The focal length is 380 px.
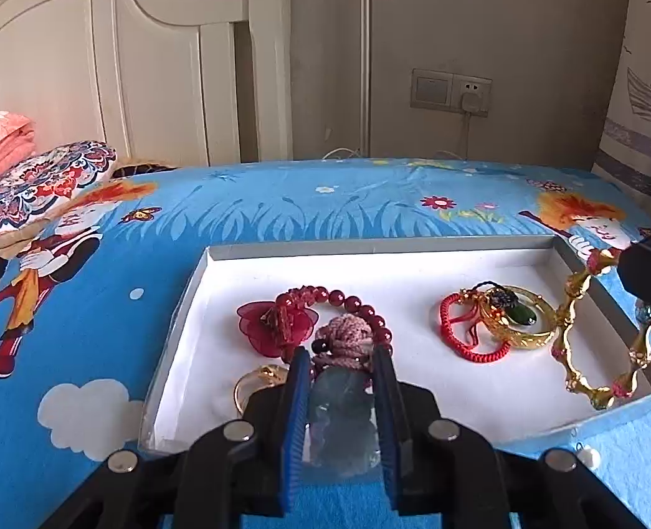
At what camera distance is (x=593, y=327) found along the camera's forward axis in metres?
0.231

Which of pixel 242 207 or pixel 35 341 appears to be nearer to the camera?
pixel 35 341

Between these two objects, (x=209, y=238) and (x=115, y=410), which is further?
(x=209, y=238)

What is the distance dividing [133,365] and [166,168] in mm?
704

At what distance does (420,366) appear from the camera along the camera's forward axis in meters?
0.221

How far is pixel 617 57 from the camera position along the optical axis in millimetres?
593

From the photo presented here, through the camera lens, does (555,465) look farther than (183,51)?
No

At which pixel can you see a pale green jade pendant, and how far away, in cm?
[342,423], 11.3 cm

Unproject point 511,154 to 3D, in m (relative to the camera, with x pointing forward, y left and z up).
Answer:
(0.786, -0.425, 0.255)

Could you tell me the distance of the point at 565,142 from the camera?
74.1cm

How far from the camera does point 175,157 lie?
2.889 ft

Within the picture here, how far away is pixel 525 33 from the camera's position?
0.631m

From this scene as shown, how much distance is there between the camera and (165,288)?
29.1 cm

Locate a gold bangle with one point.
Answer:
[599,347]

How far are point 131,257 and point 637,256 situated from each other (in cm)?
36.5

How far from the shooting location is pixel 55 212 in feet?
1.773

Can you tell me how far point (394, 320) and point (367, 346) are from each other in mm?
135

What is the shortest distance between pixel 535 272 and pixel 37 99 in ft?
4.192

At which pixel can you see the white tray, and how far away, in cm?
(499, 263), 29.4 cm

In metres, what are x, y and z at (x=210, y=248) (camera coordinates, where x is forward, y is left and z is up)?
(0.281, 0.087, 0.012)
